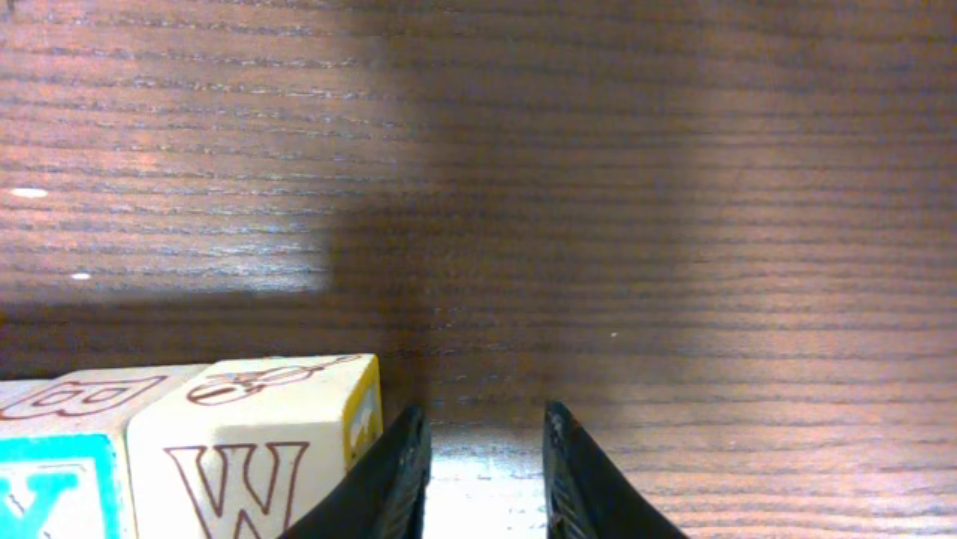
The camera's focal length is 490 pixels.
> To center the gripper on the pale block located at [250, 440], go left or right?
Left.
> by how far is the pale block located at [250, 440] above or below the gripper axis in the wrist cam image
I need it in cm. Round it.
Up by 2 cm.
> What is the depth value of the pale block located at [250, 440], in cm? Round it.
7 cm.
